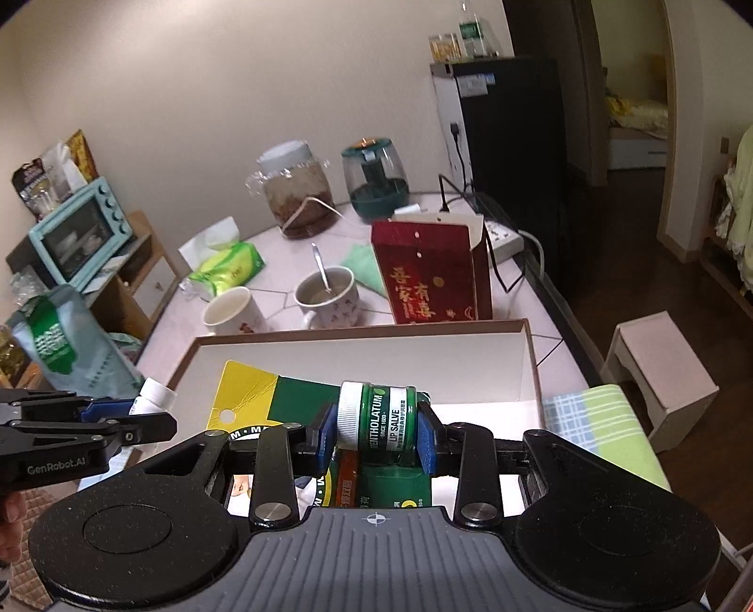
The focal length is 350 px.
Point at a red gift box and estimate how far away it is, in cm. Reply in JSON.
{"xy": [432, 260], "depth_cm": 32.8}
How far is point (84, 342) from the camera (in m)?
0.317
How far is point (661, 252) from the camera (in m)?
1.457
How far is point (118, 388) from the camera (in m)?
0.365
